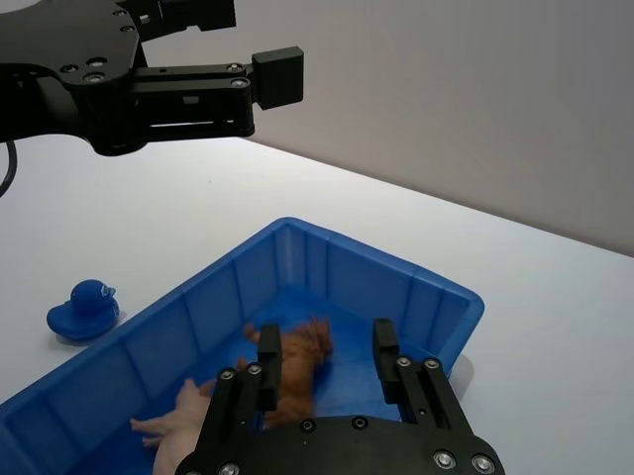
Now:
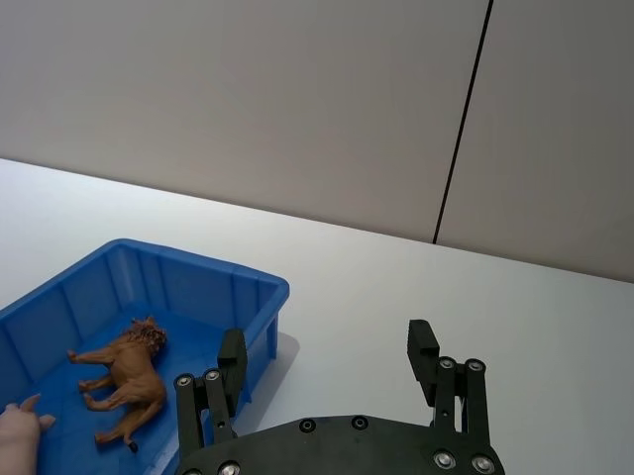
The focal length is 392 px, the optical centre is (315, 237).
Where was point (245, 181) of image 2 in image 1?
[407, 160]
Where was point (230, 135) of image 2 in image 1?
[399, 106]
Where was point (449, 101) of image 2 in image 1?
out of view
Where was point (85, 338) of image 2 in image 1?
[247, 314]
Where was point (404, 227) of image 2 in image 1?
[606, 235]
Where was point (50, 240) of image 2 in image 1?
[212, 204]
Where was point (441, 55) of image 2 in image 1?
out of view
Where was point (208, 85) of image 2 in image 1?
[384, 49]
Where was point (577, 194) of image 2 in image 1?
out of view
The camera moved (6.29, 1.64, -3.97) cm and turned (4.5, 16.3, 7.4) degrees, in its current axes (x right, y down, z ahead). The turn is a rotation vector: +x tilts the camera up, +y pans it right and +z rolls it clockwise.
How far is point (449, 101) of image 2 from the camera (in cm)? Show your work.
Same point in image 1: out of view, so can't triangulate
Estimated depth ≈ 43.8 cm
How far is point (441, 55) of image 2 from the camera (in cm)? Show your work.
Same point in image 1: out of view, so can't triangulate
Estimated depth ≈ 42.0 cm
